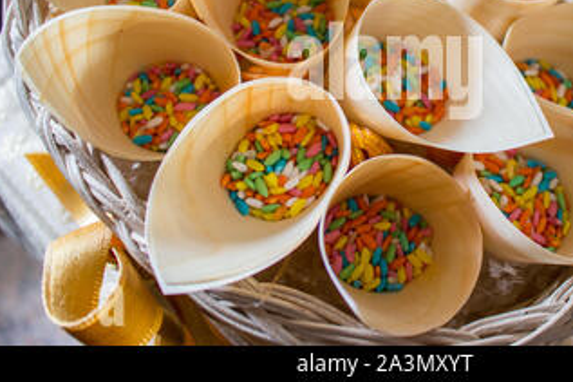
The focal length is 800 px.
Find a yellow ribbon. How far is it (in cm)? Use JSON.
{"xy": [127, 294], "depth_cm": 32.0}
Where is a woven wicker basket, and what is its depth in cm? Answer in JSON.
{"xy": [306, 277], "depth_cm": 33.3}
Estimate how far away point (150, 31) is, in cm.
33.2
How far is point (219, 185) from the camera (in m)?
0.319
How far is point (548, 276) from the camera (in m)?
0.347
